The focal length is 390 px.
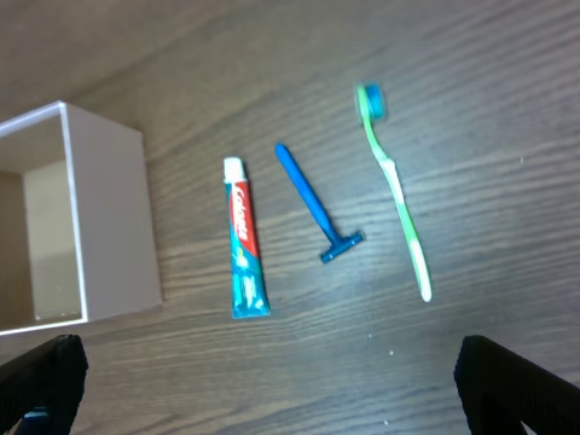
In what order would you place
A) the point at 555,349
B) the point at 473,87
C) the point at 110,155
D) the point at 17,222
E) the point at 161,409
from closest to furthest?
1. the point at 555,349
2. the point at 473,87
3. the point at 110,155
4. the point at 161,409
5. the point at 17,222

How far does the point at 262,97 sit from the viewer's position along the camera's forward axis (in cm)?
37.9

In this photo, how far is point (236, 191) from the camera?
0.359m

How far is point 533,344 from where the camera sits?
30.0 cm

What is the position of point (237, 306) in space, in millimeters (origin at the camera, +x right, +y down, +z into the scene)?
(-48, 81, 356)

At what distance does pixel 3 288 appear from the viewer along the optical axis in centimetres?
41.1

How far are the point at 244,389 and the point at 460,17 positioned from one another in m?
0.376

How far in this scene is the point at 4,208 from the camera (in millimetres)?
433

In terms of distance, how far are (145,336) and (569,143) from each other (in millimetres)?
413

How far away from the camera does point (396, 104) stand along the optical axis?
0.341 metres

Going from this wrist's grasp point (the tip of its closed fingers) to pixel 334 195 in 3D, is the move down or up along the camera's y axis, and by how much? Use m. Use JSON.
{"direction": "up", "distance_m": 0.054}

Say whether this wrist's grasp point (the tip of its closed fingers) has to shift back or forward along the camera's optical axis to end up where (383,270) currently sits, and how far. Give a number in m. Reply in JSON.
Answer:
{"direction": "forward", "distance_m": 0.241}

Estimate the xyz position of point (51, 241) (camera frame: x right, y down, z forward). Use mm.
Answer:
(-283, 28, 445)

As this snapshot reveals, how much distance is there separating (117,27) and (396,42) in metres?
0.316

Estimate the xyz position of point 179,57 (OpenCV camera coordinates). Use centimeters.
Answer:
(-11.9, -17.2, 41.2)

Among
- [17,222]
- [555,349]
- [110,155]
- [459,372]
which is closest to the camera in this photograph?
[459,372]

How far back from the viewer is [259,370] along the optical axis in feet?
1.184

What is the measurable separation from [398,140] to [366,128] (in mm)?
28

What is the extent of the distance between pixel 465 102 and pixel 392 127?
0.060 meters

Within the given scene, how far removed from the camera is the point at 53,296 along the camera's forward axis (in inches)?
17.27

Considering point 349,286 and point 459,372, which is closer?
point 459,372

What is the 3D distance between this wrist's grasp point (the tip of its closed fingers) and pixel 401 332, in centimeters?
25.9

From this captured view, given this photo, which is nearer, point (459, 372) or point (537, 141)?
point (459, 372)

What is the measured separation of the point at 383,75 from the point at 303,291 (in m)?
0.203

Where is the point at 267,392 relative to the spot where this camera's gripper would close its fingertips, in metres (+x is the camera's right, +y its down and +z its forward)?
(-0.014, 0.125, 0.262)

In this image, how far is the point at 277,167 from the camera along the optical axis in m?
0.370

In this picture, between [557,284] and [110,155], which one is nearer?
[557,284]
